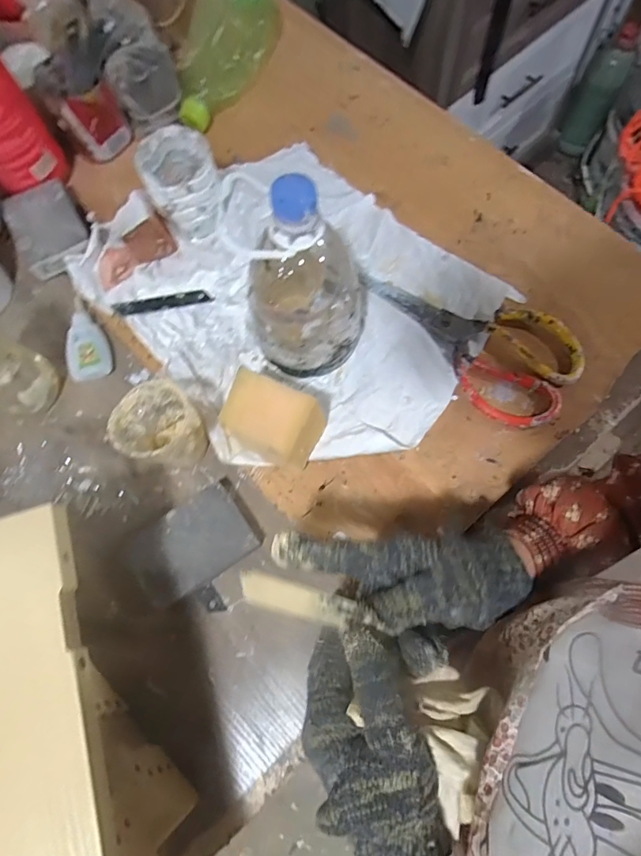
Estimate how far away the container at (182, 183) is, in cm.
46.0
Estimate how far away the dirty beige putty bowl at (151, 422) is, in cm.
39.4
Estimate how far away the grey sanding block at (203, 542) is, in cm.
39.3
